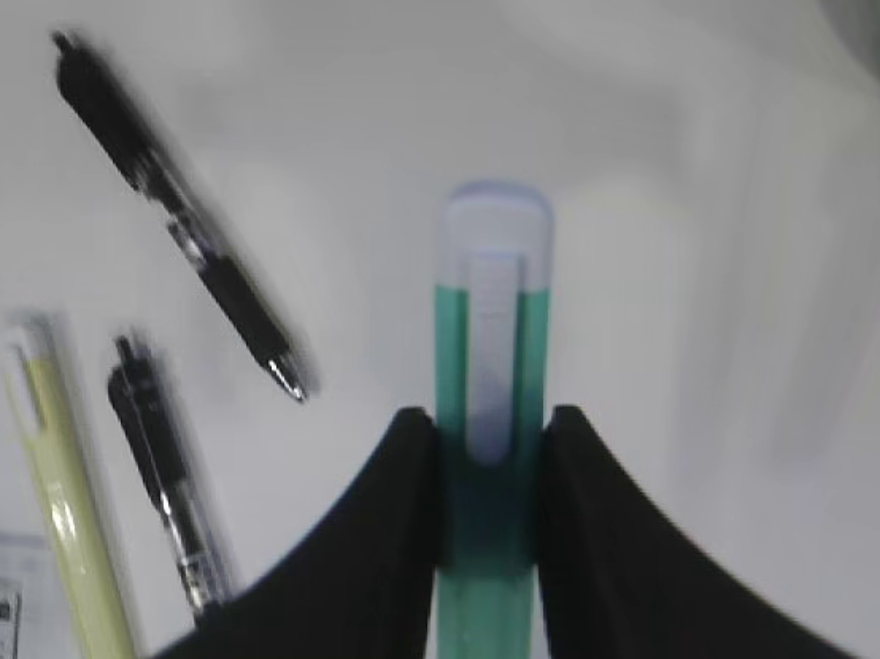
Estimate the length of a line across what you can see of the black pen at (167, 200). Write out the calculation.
True size ≈ 15.1 cm
Opposite edges: (54, 35), (304, 399)
Size in pixels = sqrt((304 - 54)^2 + (399 - 35)^2) = 442 px
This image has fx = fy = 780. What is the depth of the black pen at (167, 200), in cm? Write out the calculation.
Depth = focal length * true size / size in pixels = 780 * 15.1 / 442 = 26.6 cm
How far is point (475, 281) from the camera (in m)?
0.095
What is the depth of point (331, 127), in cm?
26.5
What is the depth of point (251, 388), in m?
0.268
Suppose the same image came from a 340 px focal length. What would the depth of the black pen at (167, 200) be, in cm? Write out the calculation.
Depth = focal length * true size / size in pixels = 340 * 15.1 / 442 = 11.6 cm
